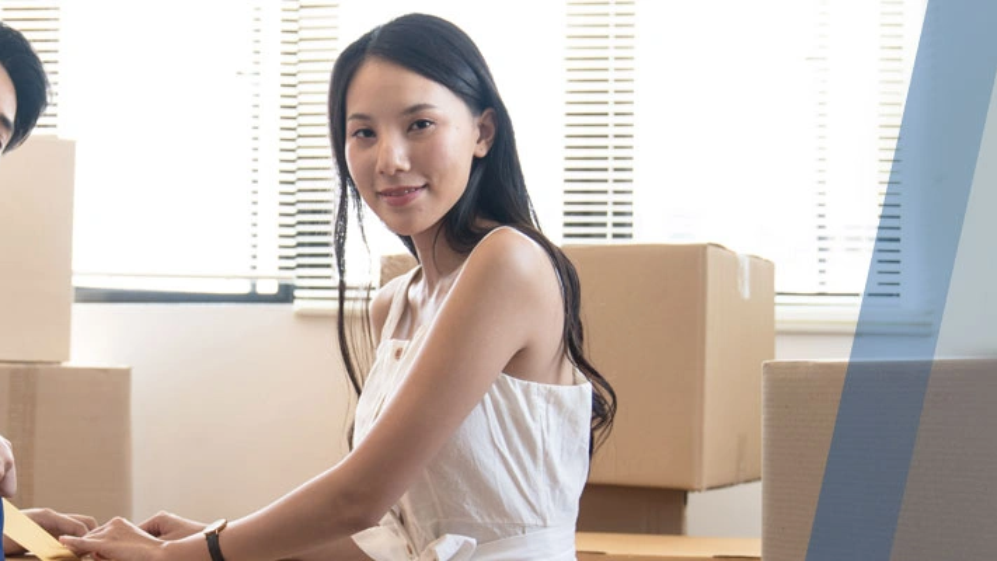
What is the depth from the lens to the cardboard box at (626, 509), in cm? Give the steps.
Edges: (579, 507), (686, 512)
True size across the line of sight ~ 18.0 cm
Size in the image = sqrt((686 - 579)**2 + (512 - 507)**2) = 107 px
Focal length ~ 1360 px
Distance from the camera = focal length * true size / size in the image = 1360 * 18.0 / 107 = 228.8 cm
